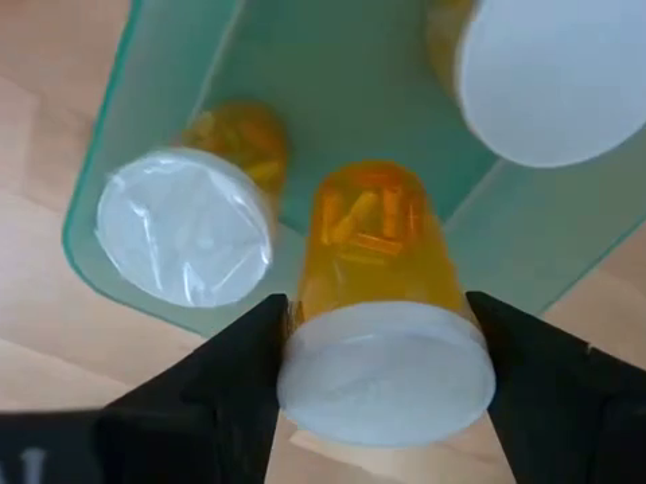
How much distance lies between the surface at [136, 106] and the white cap @ [381, 363], point to point? In mm, please. Number only.
=> 145
The surface at [424, 61] is how far from the camera? In mm, please. Number only.
=> 155
Is the white cap @ [381, 363] at less than 200 mm from the camera? (Y/N)
=> Y
Depth estimate for the surface at [136, 106], please. In mm, please. Number only.
=> 171
What's the distance from my viewpoint to the surface at [559, 98]? In mm, please. Number only.
=> 94
